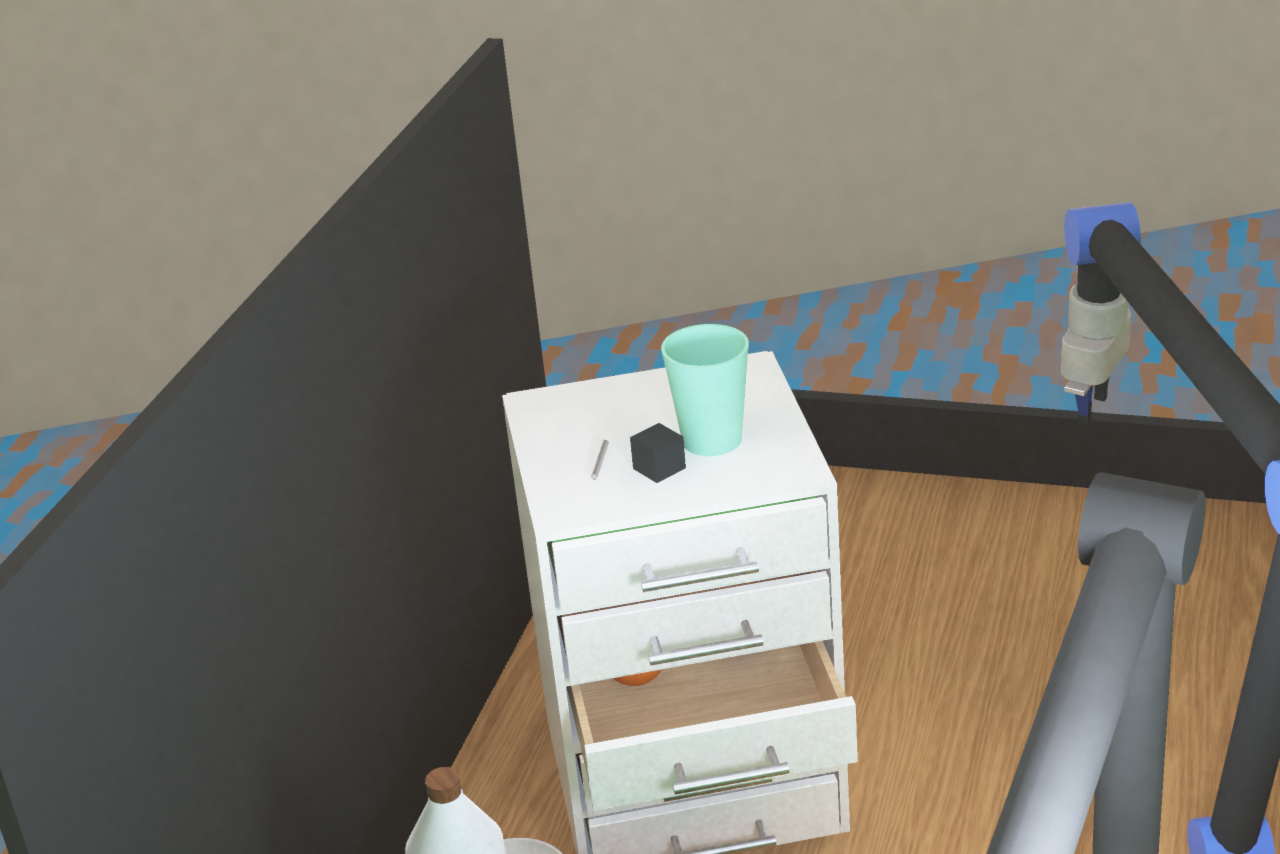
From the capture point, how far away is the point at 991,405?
8.483 ft

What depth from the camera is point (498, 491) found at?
262.4 cm

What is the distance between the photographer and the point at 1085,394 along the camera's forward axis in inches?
83.05

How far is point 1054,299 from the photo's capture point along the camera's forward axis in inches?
192.02

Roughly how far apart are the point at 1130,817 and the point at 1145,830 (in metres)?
0.021

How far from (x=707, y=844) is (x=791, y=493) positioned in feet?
1.374

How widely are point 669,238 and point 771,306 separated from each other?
12.65 inches

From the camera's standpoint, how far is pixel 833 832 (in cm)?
207.2

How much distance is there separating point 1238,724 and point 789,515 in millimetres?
436

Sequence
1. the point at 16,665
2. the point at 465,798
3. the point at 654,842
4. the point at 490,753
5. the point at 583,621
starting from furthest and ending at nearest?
the point at 490,753 → the point at 654,842 → the point at 583,621 → the point at 465,798 → the point at 16,665

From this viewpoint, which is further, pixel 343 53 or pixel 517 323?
pixel 343 53

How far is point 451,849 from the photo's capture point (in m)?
1.750

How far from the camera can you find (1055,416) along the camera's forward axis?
100.41 inches

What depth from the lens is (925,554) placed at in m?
2.496

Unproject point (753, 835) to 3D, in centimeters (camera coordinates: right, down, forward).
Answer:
(11.7, 42.0, 205.5)

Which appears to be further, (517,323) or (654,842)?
(517,323)

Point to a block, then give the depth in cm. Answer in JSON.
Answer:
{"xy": [658, 452], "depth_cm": 187.5}

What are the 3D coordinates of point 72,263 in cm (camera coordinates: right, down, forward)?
(-129.4, -37.3, 455.8)
